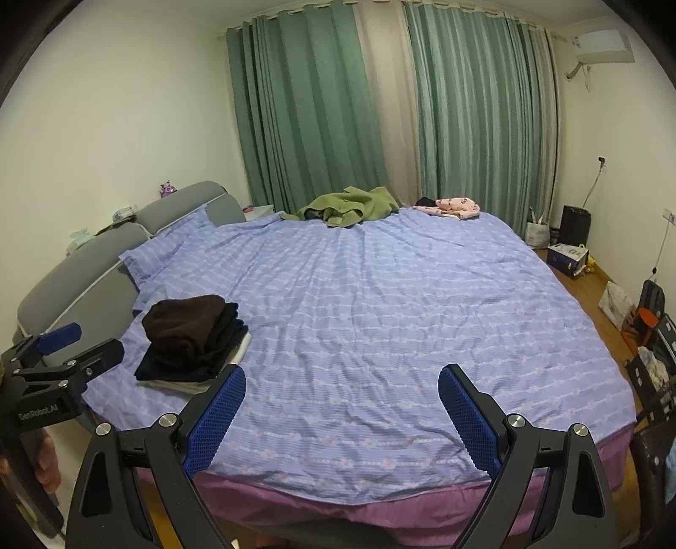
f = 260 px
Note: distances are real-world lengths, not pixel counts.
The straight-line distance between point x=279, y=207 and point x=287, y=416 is 2368 millimetres.
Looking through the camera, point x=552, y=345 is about 580 millimetres away.
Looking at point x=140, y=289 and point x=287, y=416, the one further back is point x=140, y=289.
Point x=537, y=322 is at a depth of 669 millimetres.
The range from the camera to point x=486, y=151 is 1921 millimetres.
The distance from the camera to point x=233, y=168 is 2309 millimetres.
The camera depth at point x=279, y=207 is 2549 millimetres.
